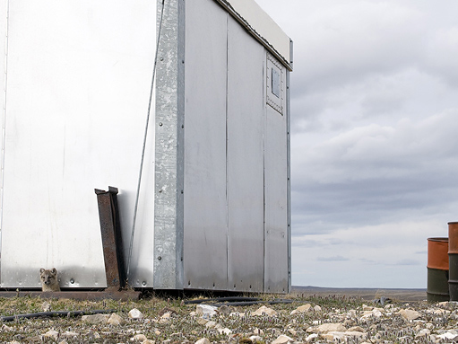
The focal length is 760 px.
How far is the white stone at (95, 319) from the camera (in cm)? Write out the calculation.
Opposite edges: (81, 319), (108, 319)
Physical size ≈ 19.5 cm
Size in the image = 108 - 81 = 27 px
Distance from the camera = focal length × physical size / size in the image = 760 × 19.5 / 27 = 548.9 cm
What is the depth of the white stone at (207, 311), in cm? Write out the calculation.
Opposite edges: (196, 309), (217, 313)
Physical size ≈ 16.9 cm
Size in the image = √((217 - 196)² + (313 - 309)²) = 21 px
Distance from the camera = focal length × physical size / size in the image = 760 × 16.9 / 21 = 611.6 cm
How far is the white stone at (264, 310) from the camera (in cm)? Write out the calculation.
Opposite edges: (251, 313), (277, 313)
Physical size ≈ 20.3 cm
Size in the image = 277 - 251 = 26 px
Distance from the camera = focal length × physical size / size in the image = 760 × 20.3 / 26 = 593.4 cm
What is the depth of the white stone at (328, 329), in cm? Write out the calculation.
Opposite edges: (314, 330), (345, 327)
Physical size ≈ 20.3 cm
Size in the image = √((345 - 314)² + (330 - 327)²) = 31 px
Distance from the camera = focal length × physical size / size in the image = 760 × 20.3 / 31 = 497.7 cm
